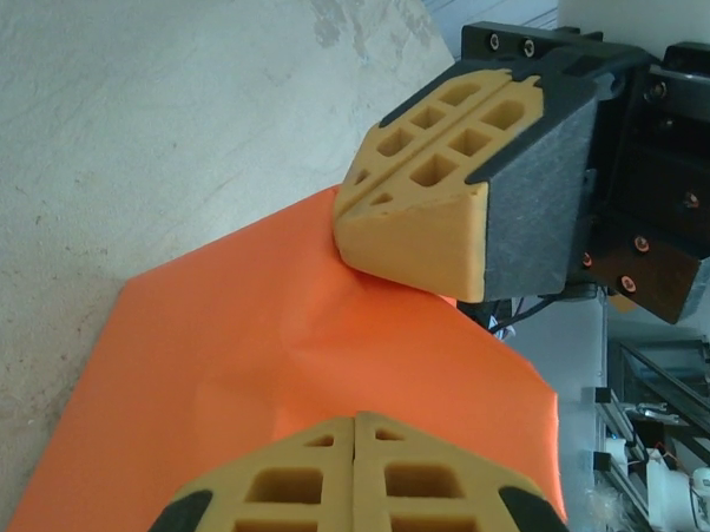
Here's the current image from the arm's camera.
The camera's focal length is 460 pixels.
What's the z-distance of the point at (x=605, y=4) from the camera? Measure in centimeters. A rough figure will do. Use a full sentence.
The camera sees the point at (x=605, y=4) at a depth of 13 cm.
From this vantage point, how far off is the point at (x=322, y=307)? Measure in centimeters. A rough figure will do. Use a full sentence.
Along the camera's viewing axis, the point at (x=322, y=307) is 11 cm out.
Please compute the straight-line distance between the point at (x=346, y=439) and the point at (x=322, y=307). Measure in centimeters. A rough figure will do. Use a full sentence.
Measured point to point, the point at (x=346, y=439) and the point at (x=322, y=307) are 4 cm apart.
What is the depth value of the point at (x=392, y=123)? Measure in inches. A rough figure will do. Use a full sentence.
The range from the camera to the point at (x=392, y=123) is 5 in.
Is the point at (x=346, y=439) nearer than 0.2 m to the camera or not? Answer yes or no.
Yes
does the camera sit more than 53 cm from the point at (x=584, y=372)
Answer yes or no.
Yes
